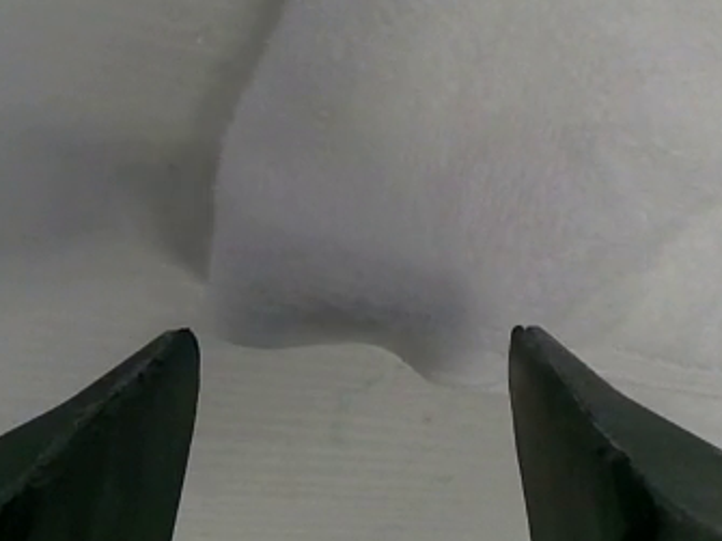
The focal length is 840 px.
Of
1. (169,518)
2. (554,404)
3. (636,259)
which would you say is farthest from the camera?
(636,259)

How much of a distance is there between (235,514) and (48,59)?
4.82 inches

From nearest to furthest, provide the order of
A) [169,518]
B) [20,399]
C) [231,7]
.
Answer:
1. [169,518]
2. [231,7]
3. [20,399]

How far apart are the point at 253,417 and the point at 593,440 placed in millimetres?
123

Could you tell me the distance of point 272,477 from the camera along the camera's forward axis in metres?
0.217

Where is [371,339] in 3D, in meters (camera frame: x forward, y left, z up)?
(0.200, -0.003, -0.016)

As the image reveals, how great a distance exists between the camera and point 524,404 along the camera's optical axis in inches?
5.34

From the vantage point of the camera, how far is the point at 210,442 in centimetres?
20.6

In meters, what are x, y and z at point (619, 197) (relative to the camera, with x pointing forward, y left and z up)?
(0.199, -0.062, 0.018)

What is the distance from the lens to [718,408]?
0.838ft

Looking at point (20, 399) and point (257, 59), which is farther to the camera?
point (20, 399)

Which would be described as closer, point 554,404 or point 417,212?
point 554,404

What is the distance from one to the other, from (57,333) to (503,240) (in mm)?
100

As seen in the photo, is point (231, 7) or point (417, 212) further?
point (417, 212)

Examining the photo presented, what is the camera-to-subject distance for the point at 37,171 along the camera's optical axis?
163 mm

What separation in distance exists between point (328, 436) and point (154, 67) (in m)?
0.104

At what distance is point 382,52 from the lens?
16.9 centimetres

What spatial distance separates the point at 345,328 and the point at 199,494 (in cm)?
5.8

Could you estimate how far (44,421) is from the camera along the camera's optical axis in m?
0.107

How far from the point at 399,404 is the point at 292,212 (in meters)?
0.067

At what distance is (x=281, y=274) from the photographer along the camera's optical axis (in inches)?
7.15

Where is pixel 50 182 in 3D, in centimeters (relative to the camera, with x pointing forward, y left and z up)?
(16.5, 6.0, 1.7)

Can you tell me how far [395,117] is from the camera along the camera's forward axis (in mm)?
177
